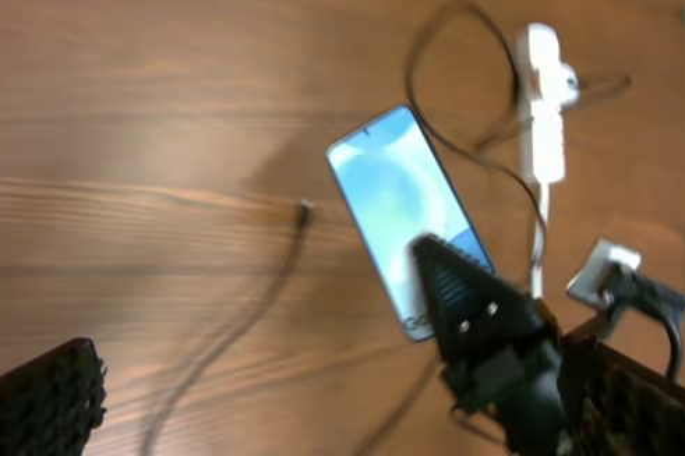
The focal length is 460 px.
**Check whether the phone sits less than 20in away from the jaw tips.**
yes

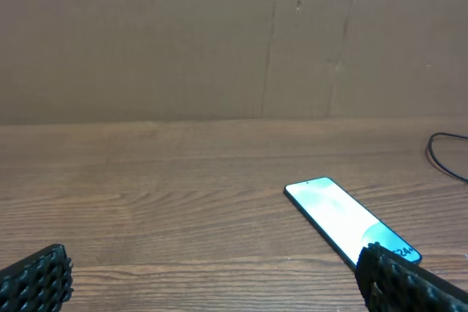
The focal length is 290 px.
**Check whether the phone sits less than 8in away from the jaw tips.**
no

